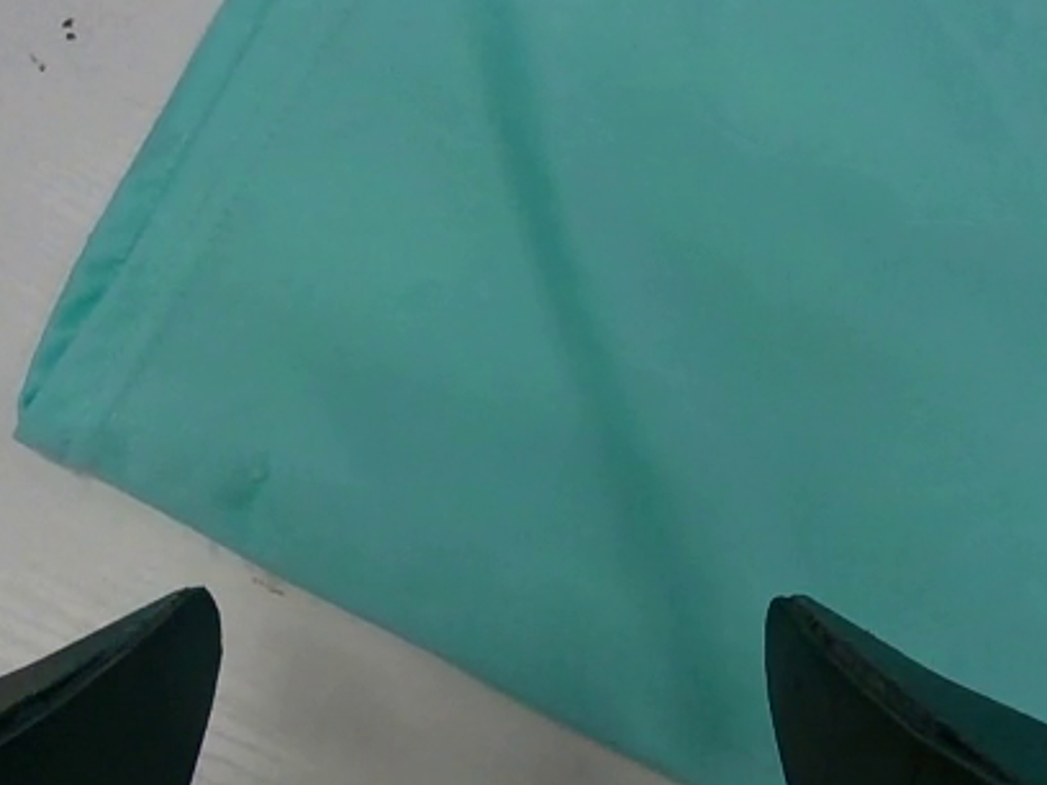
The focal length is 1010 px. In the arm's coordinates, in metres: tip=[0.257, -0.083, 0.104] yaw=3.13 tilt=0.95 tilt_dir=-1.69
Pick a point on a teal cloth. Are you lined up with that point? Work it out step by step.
Teal cloth: at (604, 260)
Spot straight below the gripper: (457, 591)
Error right in the picture ≈ 0.034 m
Error up in the picture ≈ 0.079 m
Picture right, in the arm's axes = (cos(yaw), sin(yaw)) = (cos(3.13), sin(3.13)) = (-1.000, 0.012)
Picture up, in the arm's axes = (-sin(yaw), cos(yaw)) = (-0.012, -1.000)
Move = error right × picture right + error up × picture up = 0.034 × (-1.000, 0.012) + 0.079 × (-0.012, -1.000) = (-0.035, -0.079) m
Goal = tip + move = (0.257, -0.083) + (-0.035, -0.079) = (0.222, -0.162) m
Distance to move = √((-0.035)² + (-0.079)²) = 0.086 m
Lined up (within 0.02 m)? 0.086 ≥ 0.02, so no
